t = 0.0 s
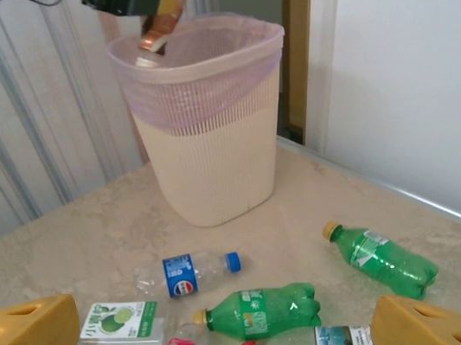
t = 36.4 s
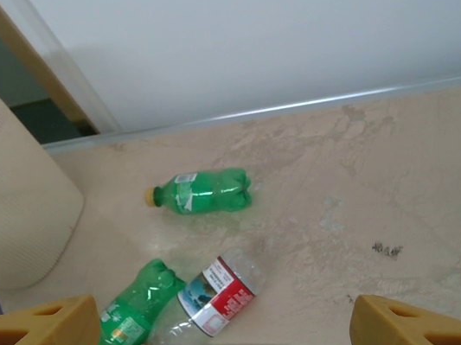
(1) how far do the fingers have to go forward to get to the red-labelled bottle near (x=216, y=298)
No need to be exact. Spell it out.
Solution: Twenty centimetres.
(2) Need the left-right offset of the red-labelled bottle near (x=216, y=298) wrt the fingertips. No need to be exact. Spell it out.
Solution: One centimetre to the left.
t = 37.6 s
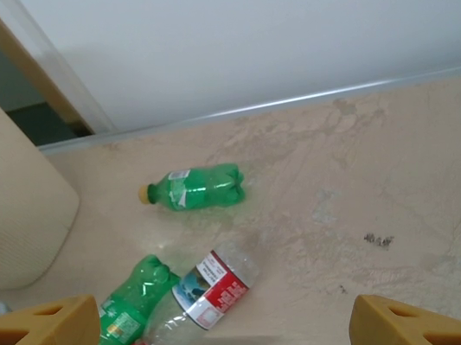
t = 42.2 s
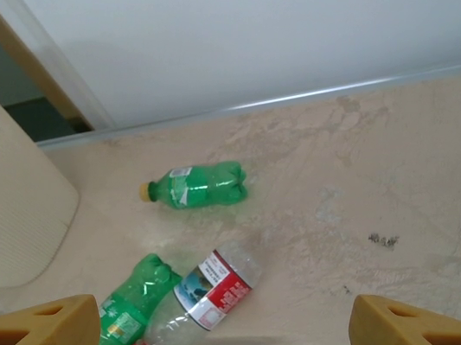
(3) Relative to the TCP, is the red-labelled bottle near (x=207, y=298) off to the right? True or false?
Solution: False.
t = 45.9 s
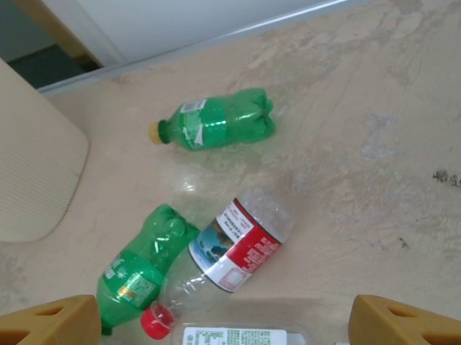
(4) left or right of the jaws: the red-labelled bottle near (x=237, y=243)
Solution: Right.
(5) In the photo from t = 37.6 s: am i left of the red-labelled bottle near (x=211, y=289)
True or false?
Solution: False.
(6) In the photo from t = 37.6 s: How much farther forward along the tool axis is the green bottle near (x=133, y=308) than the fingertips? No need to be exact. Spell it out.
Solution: Twenty-two centimetres.
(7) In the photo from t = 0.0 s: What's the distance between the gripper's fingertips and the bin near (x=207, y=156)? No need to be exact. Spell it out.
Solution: Forty-four centimetres.
